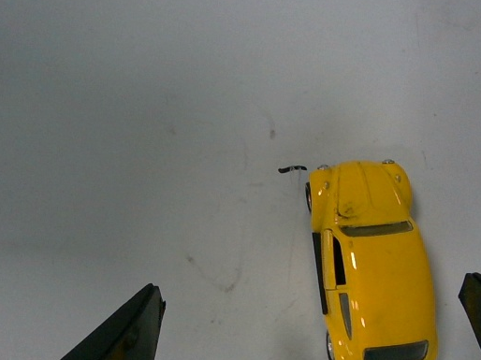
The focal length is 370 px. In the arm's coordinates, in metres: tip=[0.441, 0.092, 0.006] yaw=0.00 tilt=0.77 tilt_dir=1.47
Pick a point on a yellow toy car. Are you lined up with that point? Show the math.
Yellow toy car: pixel (374, 279)
Spot straight below the gripper: (263, 291)
Gap right in the picture: about 0.039 m
Gap up in the picture: about 0.004 m
Picture right, in the arm's axes = (cos(yaw), sin(yaw)) = (cos(0.00), sin(0.00)) = (1.000, 0.000)
Picture up, in the arm's axes = (-sin(yaw), cos(yaw)) = (0.000, 1.000)
Move = gap right * picture right + gap up * picture up = 0.039 * (1.000, 0.000) + 0.004 * (0.000, 1.000) = (0.039, 0.004) m
New position = tip + move = (0.441, 0.092) + (0.039, 0.004) = (0.480, 0.096) m
Distance to move = sqrt(0.039^2 + 0.004^2) = 0.039 m
Lined up (within 0.02 m)? 0.039 >= 0.02, so no
